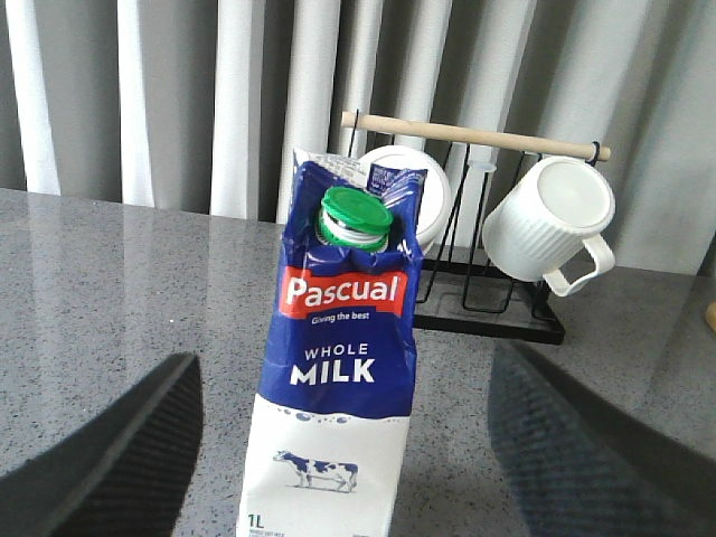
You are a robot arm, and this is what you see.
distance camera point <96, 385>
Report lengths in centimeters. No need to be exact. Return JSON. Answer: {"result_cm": 39}
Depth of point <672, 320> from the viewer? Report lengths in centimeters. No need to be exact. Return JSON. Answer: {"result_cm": 60}
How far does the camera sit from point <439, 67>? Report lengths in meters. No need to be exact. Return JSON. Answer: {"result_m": 0.61}
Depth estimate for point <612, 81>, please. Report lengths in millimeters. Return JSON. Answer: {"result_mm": 602}
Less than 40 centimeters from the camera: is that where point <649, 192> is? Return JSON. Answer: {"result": false}
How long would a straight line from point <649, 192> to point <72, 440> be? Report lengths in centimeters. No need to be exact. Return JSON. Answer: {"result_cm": 73}
